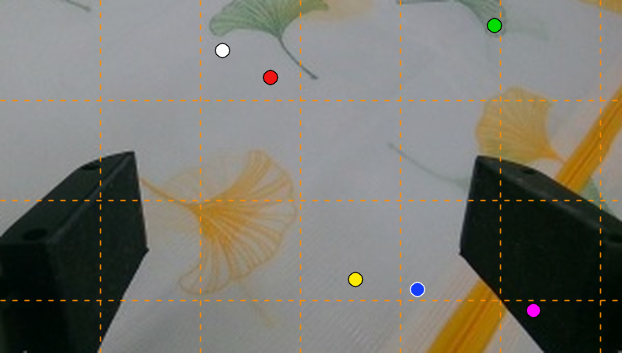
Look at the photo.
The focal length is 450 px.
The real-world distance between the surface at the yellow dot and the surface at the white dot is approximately 10 centimeters.
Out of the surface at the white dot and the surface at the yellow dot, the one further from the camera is the surface at the white dot.
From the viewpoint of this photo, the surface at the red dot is 18 centimeters away.
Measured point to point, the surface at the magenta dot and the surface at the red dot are 13 centimeters apart.
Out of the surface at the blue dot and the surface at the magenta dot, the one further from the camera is the surface at the blue dot.
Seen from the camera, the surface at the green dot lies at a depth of 23 centimeters.
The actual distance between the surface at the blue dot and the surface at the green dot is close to 15 centimeters.
